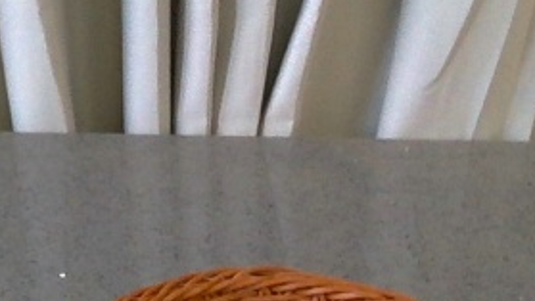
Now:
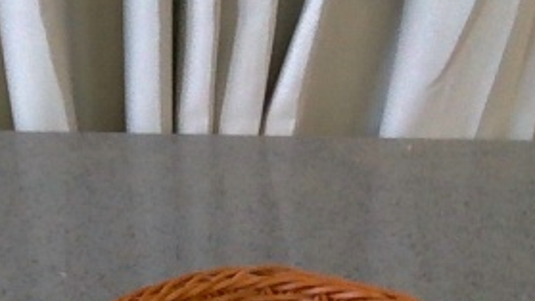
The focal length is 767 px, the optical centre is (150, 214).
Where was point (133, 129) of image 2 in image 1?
[131, 130]
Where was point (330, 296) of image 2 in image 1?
[329, 296]
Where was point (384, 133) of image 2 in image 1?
[382, 134]
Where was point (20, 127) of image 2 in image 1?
[18, 128]
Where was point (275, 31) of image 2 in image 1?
[273, 32]
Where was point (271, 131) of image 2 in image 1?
[269, 132]
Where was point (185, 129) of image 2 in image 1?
[183, 130]
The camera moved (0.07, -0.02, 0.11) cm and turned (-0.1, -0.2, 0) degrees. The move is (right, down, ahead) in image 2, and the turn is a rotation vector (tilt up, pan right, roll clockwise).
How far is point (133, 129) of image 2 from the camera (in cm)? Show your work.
Match in image 1: (131, 130)
Lens distortion: small
Corrected for the turn = (131, 130) rotated by (0.1, 0.2, 0) degrees = (134, 129)
Disparity in x = 134 − 133 = 1 px, too small to triangulate
Depth by eye ≈ 68.6 cm
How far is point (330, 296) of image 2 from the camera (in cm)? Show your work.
Match in image 1: (329, 296)
Lens distortion: small
Corrected for the turn = (329, 296) rotated by (0.1, 0.2, 0) degrees = (332, 295)
Disparity in x = 332 − 330 = 2 px, too small to triangulate
Depth by eye ≈ 38.4 cm
